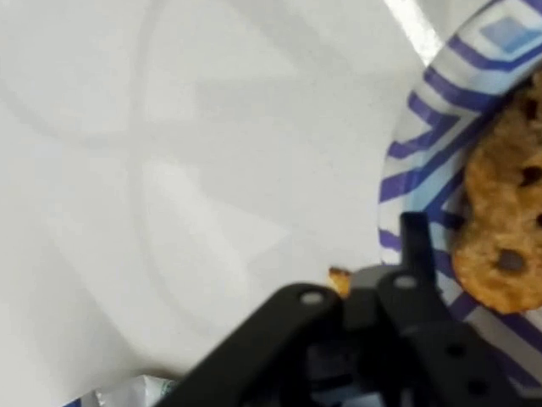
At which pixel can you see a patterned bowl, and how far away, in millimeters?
(500, 39), 144 millimetres
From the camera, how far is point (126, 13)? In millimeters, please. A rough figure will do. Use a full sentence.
In this image, the depth of point (126, 13) is roughly 234 millimetres.
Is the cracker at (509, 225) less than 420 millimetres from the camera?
Yes
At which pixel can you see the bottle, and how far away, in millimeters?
This photo doesn't show any bottle.
